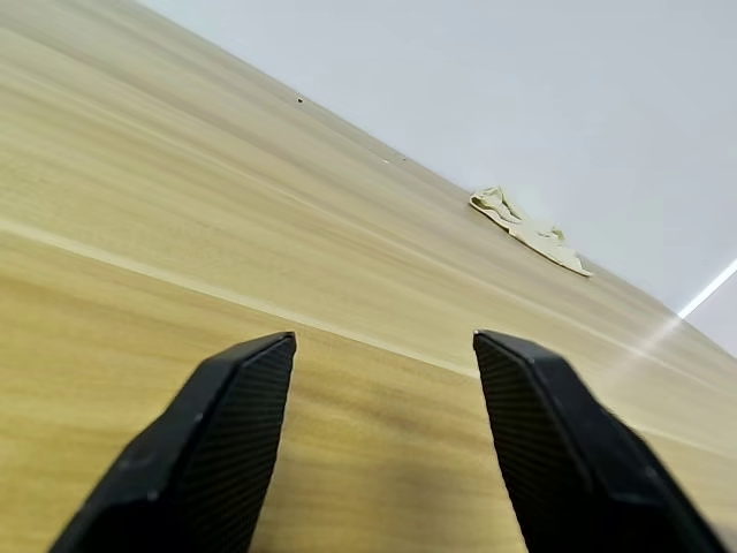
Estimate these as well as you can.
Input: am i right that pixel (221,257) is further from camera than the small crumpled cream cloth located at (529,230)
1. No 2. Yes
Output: 1
